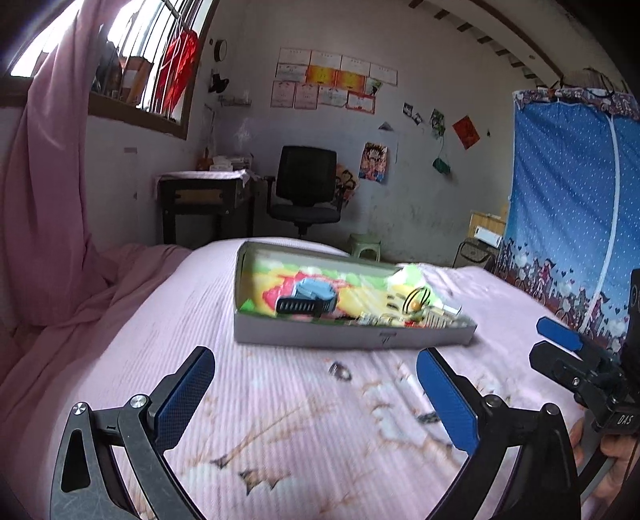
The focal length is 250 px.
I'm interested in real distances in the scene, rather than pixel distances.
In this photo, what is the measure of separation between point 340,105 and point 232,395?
93.60 inches

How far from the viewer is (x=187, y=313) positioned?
261 millimetres

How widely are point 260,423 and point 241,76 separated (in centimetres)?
248.5

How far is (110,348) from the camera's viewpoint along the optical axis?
189 millimetres

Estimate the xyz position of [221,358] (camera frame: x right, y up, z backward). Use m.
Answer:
(-0.086, -0.072, -0.205)

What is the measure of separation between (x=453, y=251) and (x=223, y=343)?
2909mm

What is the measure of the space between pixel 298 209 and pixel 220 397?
1659 mm

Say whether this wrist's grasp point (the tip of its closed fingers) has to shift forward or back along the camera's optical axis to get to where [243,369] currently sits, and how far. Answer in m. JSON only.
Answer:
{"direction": "forward", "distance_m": 0.068}

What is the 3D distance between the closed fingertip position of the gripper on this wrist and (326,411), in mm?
78

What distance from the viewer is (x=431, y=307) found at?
13.99 inches

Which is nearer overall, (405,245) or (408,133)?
(408,133)

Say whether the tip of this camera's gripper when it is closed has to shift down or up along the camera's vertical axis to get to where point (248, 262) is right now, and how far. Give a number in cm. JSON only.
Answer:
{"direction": "up", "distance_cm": 6.2}

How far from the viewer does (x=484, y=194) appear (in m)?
2.321

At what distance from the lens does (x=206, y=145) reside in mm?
1473

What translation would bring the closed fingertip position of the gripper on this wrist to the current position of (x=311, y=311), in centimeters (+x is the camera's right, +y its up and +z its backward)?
(-0.4, 0.2, -11.5)

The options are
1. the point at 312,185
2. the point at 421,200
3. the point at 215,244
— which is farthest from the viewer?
the point at 421,200

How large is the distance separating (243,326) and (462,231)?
2929 millimetres

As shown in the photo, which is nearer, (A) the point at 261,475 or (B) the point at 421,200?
(A) the point at 261,475

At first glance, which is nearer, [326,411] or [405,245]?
[326,411]

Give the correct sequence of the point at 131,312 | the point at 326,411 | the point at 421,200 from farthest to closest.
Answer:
the point at 421,200 → the point at 131,312 → the point at 326,411

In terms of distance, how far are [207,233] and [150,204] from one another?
80.3 centimetres

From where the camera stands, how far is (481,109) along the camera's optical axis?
190.4 centimetres

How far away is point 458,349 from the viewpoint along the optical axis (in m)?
0.302

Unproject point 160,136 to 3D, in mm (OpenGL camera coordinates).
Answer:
(-717, 656, -827)

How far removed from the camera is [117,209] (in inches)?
24.66

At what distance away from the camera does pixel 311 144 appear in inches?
77.05

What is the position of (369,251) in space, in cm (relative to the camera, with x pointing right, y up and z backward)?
(42.9, 22.1, -196.2)
